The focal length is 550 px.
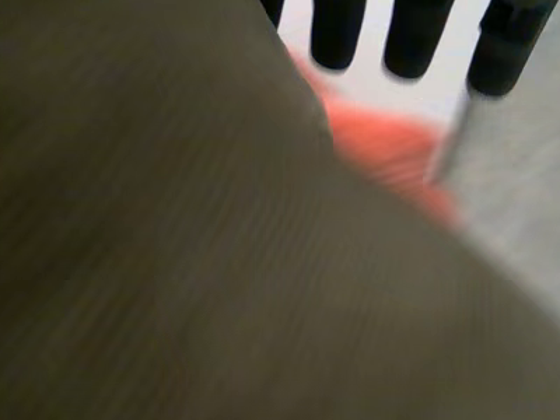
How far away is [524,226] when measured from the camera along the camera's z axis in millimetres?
706

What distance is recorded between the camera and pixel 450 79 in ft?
2.679

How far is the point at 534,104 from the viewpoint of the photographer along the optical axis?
0.728 meters

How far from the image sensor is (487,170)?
77.3cm

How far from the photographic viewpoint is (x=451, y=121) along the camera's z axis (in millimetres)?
821

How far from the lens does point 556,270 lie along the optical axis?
25.75 inches

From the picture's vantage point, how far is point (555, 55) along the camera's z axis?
71.6cm
